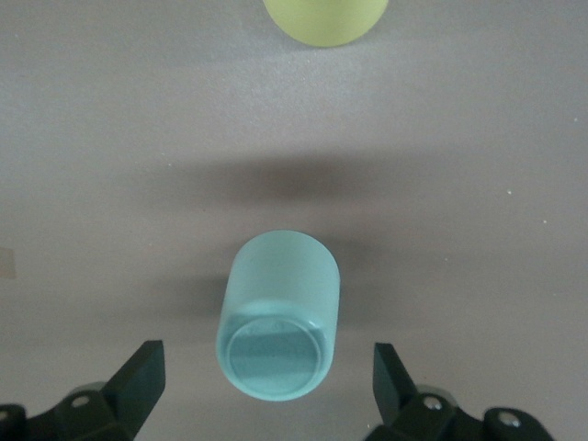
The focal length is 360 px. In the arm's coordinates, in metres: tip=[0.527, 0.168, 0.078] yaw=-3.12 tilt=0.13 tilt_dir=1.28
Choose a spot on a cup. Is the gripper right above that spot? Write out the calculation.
Cup: pixel (276, 327)
Where the gripper would land: (273, 349)
Offset right in the image ≈ 0.002 m
Offset up in the image ≈ 0.012 m
Image right, in the arm's axes = (cos(yaw), sin(yaw)) = (cos(-3.12), sin(-3.12)) = (-1.000, -0.022)
Image up, in the arm's axes = (-sin(yaw), cos(yaw)) = (0.022, -1.000)
Move = offset right × image right + offset up × image up = 0.002 × (-1.000, -0.022) + 0.012 × (0.022, -1.000) = (-0.002, -0.012) m
Target = tip + move = (0.527, 0.168) + (-0.002, -0.012) = (0.525, 0.156) m
Length of the move = √((-0.002)² + (-0.012)²) = 0.012 m
Lined up (within 0.02 m)? 0.012 < 0.02, so yes
